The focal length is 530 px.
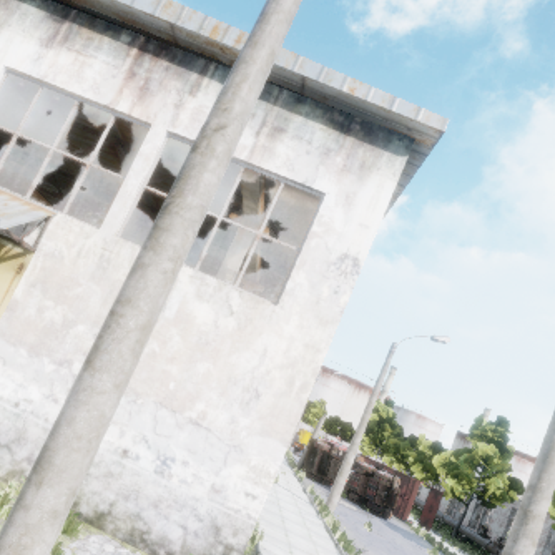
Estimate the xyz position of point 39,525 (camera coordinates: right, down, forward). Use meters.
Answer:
(-1.83, 1.91, 3.83)

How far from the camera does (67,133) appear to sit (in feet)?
68.5

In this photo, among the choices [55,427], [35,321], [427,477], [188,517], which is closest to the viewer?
[55,427]

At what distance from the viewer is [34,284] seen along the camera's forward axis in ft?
35.2

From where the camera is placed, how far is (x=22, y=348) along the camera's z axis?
10412 millimetres

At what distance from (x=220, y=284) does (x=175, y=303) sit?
1.00 m

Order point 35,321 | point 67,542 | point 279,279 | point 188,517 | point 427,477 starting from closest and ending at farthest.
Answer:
point 67,542, point 188,517, point 35,321, point 279,279, point 427,477

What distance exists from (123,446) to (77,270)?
375cm

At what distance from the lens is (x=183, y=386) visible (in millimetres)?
10408

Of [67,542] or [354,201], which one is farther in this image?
[354,201]

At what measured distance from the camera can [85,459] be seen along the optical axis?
13.3 ft

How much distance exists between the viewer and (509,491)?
38580mm

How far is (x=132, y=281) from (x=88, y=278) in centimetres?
703

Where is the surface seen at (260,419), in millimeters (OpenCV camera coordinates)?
(-378, 2817, 10336)

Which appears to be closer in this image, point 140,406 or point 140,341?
point 140,341

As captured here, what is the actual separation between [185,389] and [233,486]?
208 centimetres

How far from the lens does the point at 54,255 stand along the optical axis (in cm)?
1089

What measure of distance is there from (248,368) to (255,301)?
1.36m

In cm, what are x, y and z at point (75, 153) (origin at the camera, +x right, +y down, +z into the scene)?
(-744, -449, 1913)

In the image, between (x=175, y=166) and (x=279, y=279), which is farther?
(x=279, y=279)

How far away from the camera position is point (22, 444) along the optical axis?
9.98 metres

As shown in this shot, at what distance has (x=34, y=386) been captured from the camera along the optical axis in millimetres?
10249

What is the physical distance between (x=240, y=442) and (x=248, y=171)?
6.14 m
